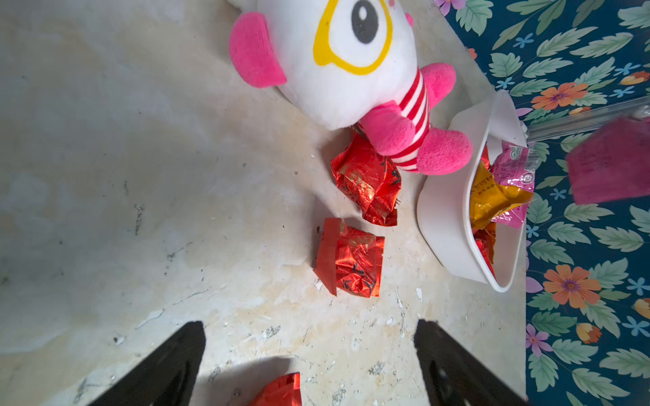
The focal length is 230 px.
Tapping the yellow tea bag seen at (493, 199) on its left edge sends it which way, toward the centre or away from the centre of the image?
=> Away from the centre.
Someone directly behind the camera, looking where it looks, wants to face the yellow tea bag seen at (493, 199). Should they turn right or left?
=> Right.
